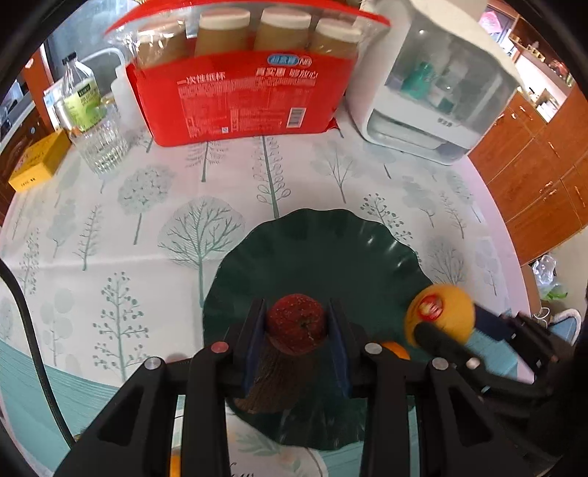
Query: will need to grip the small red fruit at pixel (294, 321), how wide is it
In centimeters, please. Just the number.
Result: 2.9
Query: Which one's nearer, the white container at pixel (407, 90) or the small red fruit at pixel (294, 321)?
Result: small red fruit
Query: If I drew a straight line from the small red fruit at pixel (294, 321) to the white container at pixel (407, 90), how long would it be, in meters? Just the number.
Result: 0.339
